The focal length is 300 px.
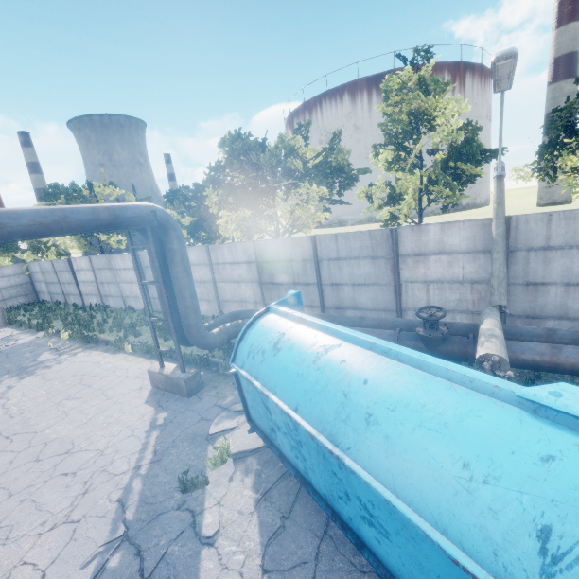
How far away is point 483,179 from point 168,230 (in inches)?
3419

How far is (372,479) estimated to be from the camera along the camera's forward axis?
9.52 ft

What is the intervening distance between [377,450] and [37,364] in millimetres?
14951

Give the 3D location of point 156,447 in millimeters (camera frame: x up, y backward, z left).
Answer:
(-3504, -6714, 2961)

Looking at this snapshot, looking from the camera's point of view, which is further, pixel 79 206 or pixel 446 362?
pixel 79 206

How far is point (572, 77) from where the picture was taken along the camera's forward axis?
47148 mm

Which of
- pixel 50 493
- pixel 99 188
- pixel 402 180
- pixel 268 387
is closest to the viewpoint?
pixel 268 387

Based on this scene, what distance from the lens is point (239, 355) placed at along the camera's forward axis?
18.6 ft

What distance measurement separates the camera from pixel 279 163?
13.1m

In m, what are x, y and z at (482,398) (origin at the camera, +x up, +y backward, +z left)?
(-1.00, -2.79, -1.78)

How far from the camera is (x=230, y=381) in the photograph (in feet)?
29.7

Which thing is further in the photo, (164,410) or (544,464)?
(164,410)

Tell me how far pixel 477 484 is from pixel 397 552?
1365 millimetres

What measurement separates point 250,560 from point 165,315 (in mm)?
6702

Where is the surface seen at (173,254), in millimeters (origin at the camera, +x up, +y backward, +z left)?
(981, -8318, 3192)

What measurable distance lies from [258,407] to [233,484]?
153 cm

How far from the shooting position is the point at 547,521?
6.47ft

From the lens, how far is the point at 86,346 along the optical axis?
13918mm

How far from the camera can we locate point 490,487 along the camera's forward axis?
2248 mm

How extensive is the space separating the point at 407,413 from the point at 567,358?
5.16m

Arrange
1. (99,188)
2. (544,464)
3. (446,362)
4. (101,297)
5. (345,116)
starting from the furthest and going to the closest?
(345,116) > (99,188) > (101,297) > (446,362) > (544,464)

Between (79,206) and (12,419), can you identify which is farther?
(12,419)

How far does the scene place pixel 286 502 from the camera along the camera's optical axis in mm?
4952
